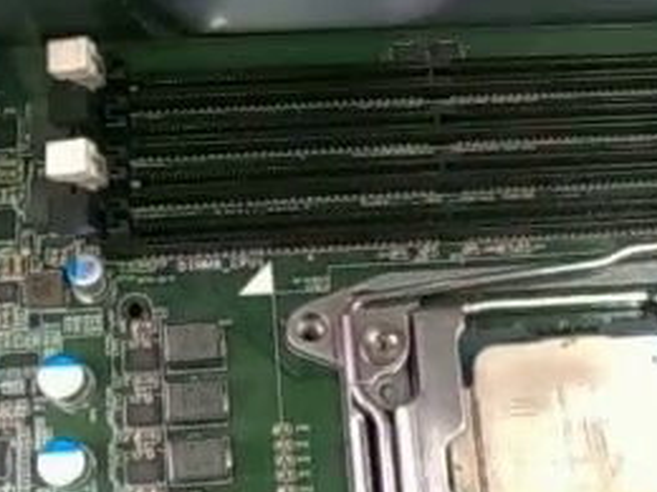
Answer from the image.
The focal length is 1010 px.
please estimate depth for the spot at pixel x=377, y=326
Spell it out. Answer: one hundred eighty-five millimetres
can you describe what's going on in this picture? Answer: it's a close, slightly blurry view of a green circuit board. long black memory slots run across the top, and a metal socket frame holding a processor sits at the lower right. the left side has some round capacitors and square grey components.
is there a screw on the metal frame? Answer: yes, near its corner
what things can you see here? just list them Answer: circuit board, memory slots, white latches, capacitors, grey square components, metal socket frame, processor
